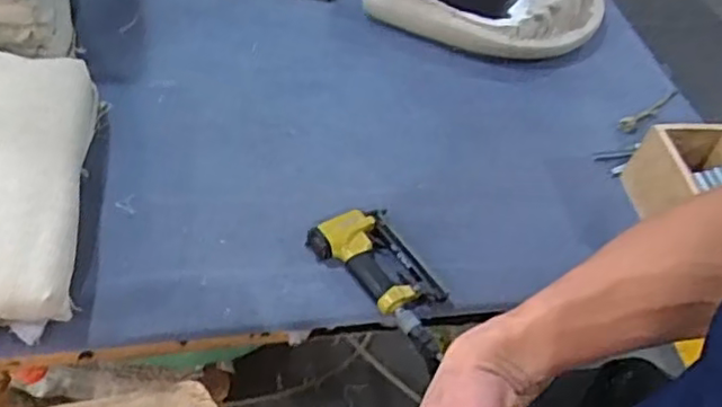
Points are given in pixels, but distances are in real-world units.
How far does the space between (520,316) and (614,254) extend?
0.233 feet

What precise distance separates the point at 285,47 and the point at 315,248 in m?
0.502

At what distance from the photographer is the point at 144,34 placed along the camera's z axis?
1.351 metres

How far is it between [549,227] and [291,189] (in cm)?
43.8

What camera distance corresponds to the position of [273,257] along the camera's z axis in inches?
43.75

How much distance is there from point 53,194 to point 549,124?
89.4 centimetres

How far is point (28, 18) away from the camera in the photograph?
1.151 m

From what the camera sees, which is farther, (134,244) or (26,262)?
(134,244)

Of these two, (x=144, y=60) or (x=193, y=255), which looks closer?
(x=193, y=255)

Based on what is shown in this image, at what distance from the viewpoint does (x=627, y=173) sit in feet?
4.020

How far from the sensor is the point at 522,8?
1.453m

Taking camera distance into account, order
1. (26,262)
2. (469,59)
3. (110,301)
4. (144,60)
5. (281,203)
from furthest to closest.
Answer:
1. (469,59)
2. (144,60)
3. (281,203)
4. (110,301)
5. (26,262)

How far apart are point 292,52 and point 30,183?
0.616 meters

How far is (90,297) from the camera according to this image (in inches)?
39.75

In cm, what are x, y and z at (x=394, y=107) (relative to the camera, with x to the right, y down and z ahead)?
(6.4, -18.4, 135.1)

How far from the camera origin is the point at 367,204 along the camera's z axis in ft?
3.903

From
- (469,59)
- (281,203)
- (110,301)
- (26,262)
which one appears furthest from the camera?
(469,59)

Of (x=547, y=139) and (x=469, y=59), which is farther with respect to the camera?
(x=469, y=59)

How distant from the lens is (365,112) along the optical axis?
1332 mm

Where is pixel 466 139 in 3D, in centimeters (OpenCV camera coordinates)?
(19.6, -12.0, 132.2)

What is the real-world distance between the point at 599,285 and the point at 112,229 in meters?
0.846

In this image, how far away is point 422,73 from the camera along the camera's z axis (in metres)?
1.425

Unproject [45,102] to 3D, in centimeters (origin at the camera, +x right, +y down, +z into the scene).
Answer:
(-47.5, -15.2, 102.9)
